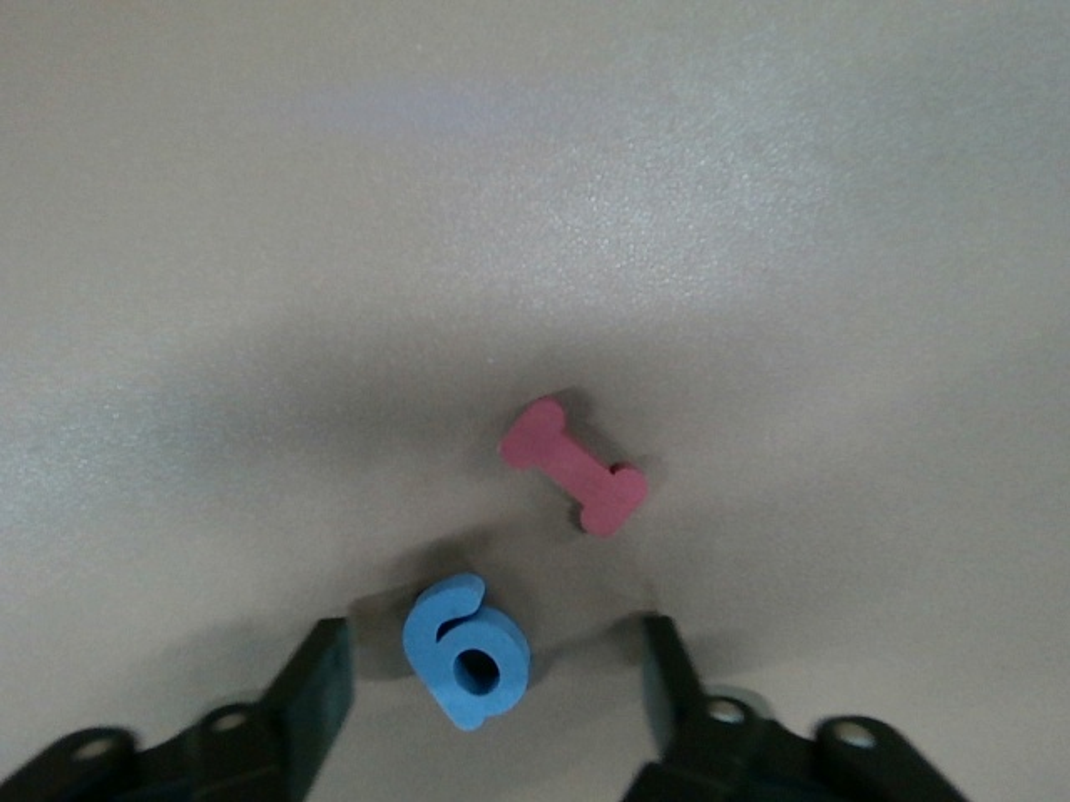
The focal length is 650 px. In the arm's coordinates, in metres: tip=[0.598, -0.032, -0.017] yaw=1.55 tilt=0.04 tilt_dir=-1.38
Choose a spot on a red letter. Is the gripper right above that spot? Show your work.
Red letter: pixel (572, 466)
Where the gripper would land: (496, 639)
Gap right in the image ~ 0.019 m
Gap up in the image ~ 0.048 m
Image right, in the arm's axes = (cos(yaw), sin(yaw)) = (cos(1.55), sin(1.55)) = (0.021, 1.000)
Image up, in the arm's axes = (-sin(yaw), cos(yaw)) = (-1.000, 0.021)
Move = gap right * image right + gap up * image up = 0.019 * (0.021, 1.000) + 0.048 * (-1.000, 0.021) = (-0.048, 0.020) m
New position = tip + move = (0.598, -0.032) + (-0.048, 0.020) = (0.550, -0.012) m
Distance to move = sqrt((-0.048)**2 + 0.020**2) = 0.052 m
Lined up (within 0.02 m)? 0.052 >= 0.02, so no
